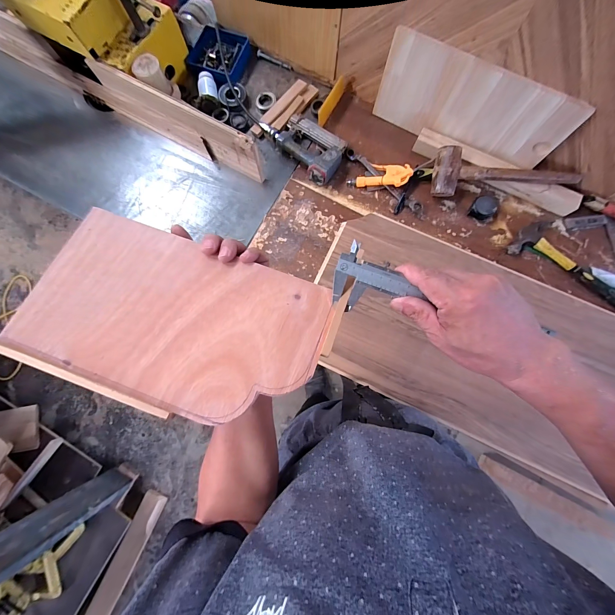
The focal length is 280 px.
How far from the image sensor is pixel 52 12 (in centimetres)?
57.5

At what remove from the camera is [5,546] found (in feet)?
2.590

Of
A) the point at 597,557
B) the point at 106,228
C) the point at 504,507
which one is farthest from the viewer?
the point at 597,557

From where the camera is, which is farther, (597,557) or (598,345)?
(597,557)

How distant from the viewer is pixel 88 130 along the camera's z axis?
2.569 ft

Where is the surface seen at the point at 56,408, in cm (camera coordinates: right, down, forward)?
(-118.0, 47.5, 131.2)

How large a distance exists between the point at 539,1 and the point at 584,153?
319 millimetres

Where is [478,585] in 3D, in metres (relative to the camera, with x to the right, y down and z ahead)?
(0.114, 0.186, 0.186)

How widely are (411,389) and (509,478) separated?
3.563 ft

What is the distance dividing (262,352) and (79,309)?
20.5 centimetres

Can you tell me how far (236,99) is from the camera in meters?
0.756

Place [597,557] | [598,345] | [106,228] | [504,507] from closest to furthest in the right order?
[504,507], [106,228], [598,345], [597,557]

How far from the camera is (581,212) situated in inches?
26.92

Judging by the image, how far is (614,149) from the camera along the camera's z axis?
0.578m

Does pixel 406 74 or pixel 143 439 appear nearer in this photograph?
pixel 406 74

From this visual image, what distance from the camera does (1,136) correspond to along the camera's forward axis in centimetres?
77.9

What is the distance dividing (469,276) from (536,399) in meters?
0.120

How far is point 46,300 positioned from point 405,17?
80.2 cm

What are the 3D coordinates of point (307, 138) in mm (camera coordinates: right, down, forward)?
(-1, -450, 742)

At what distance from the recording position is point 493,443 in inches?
24.83

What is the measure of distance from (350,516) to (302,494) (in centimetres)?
5.9

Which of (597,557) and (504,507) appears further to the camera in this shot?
(597,557)

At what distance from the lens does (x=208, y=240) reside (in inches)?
12.65
